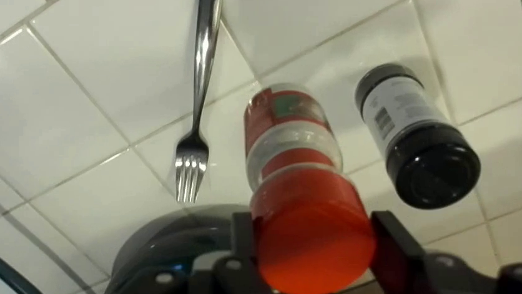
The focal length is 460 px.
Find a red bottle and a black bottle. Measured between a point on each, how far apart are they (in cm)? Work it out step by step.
Red bottle: at (296, 143), depth ≈ 18.6 cm
Black bottle: at (416, 135), depth ≈ 24.5 cm
Difference in the image plane ≈ 7.3 cm
Depth difference = 24.5 - 18.6 = 5.9 cm
Distance = √(difference in the image plane² + depth difference²) = √(7.3² + 5.9²) = 9.4 cm
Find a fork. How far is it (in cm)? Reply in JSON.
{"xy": [203, 62], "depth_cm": 30.4}
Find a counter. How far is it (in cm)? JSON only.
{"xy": [110, 30], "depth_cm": 29.9}
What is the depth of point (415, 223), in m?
0.405
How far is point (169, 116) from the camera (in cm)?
33.7
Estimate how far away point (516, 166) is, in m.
0.370
